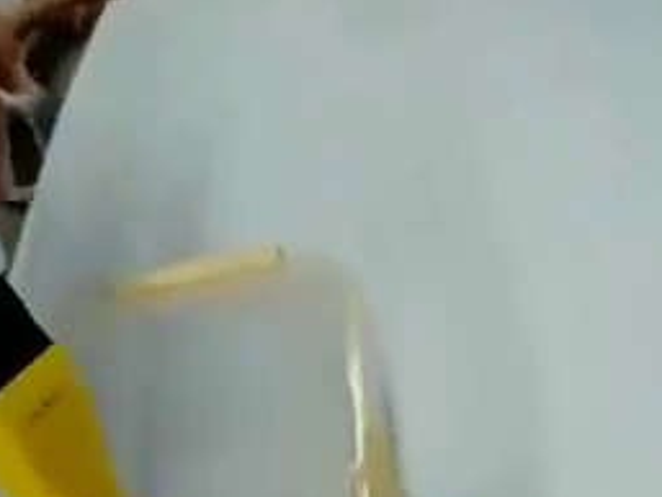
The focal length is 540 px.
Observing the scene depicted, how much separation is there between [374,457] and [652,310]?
0.435ft

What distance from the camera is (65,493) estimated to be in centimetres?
9.3

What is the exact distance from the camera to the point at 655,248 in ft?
0.712

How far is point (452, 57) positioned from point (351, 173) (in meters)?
0.105

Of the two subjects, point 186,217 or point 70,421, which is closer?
point 70,421

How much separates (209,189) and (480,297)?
154 millimetres

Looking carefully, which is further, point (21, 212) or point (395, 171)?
point (21, 212)

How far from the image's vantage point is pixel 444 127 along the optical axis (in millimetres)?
279

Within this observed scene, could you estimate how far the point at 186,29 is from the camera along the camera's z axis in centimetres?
39.3

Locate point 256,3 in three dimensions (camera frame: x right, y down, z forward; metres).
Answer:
(-0.055, -0.191, 0.391)

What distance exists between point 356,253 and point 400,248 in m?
0.020

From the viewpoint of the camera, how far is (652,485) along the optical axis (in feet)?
0.546

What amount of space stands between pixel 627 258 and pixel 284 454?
17.0 cm

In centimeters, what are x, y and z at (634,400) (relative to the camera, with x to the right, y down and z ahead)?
(12.1, 5.7, 18.6)

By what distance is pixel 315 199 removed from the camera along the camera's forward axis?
26.9 centimetres

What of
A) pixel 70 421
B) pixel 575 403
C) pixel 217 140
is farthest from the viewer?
pixel 217 140

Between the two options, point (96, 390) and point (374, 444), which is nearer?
point (374, 444)

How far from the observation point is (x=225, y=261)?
0.262 m

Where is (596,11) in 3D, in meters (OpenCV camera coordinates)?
(0.178, -0.162, 0.312)

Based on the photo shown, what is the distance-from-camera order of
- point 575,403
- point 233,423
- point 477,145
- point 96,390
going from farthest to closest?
point 477,145
point 96,390
point 233,423
point 575,403

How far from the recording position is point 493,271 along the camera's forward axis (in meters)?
0.229

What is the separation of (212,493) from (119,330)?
0.319 ft

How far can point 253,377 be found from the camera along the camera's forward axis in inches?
8.89
